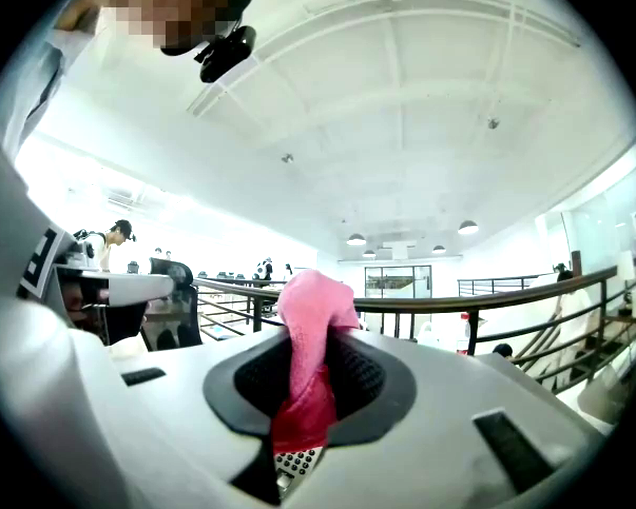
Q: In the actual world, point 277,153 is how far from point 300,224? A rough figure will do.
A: Best guess: 2.0 m.
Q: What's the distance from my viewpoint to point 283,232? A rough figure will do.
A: It's about 3.8 m away.
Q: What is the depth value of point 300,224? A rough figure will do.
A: 4.3 m from the camera.
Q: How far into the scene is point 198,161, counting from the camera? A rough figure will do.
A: The camera is 1.9 m from point 198,161.
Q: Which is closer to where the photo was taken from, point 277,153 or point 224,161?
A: That would be point 224,161.
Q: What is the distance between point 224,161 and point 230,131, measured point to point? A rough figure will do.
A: Around 0.6 m, point to point.
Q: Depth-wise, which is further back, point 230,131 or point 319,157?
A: Point 319,157 is the more distant one.
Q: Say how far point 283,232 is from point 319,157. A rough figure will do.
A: Best guess: 1.9 m.
